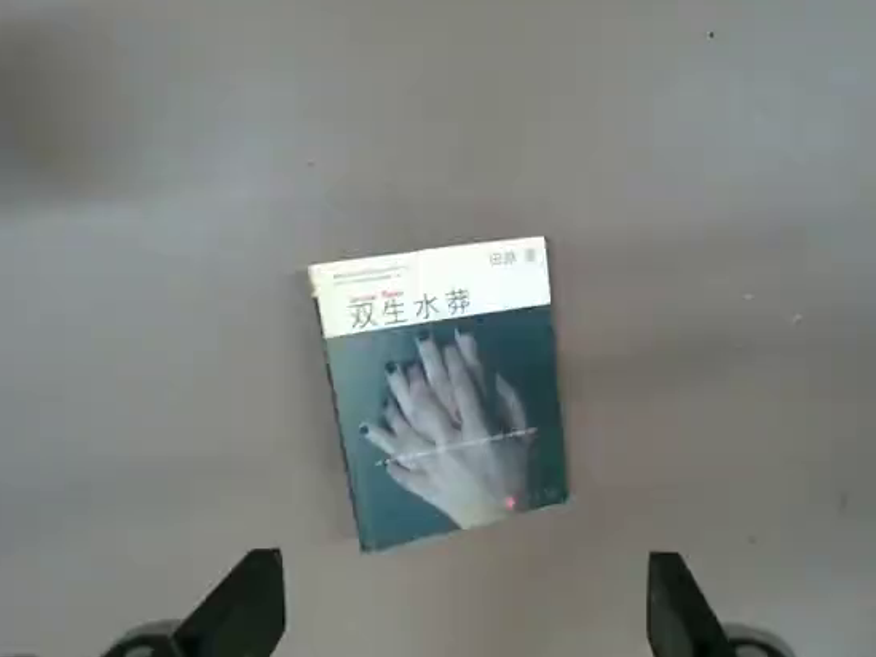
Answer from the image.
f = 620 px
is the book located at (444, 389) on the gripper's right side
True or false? false
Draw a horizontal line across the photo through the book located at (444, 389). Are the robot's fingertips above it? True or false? false
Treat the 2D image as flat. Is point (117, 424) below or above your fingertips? above
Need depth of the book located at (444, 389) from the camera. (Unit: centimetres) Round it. 45 cm
